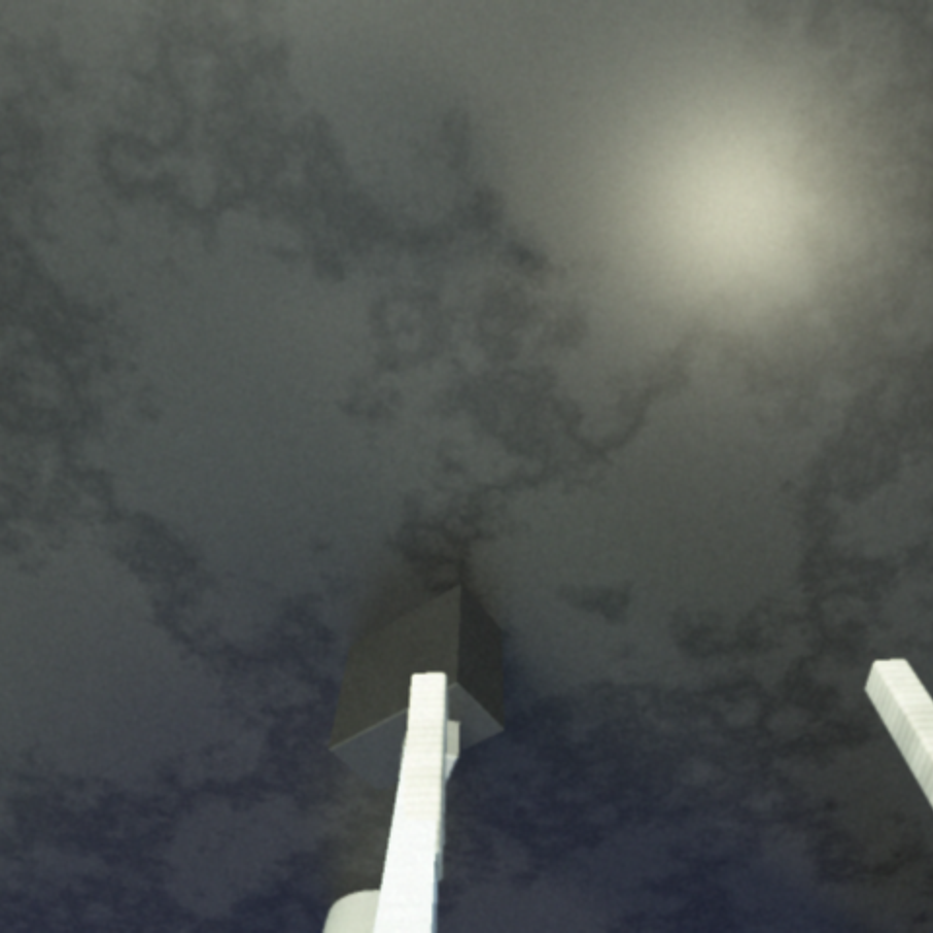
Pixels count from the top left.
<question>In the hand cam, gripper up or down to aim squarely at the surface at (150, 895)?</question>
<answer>Down</answer>
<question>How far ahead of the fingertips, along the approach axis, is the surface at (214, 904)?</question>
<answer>Approx. 0.160 m</answer>
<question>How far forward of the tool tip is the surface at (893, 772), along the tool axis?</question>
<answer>Approx. 0.155 m</answer>
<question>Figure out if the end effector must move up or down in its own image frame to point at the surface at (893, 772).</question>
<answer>Down</answer>
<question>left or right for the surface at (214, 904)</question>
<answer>Left</answer>
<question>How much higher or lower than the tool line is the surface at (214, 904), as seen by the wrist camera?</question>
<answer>0.332 m down</answer>
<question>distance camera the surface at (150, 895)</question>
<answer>Approx. 0.438 m</answer>
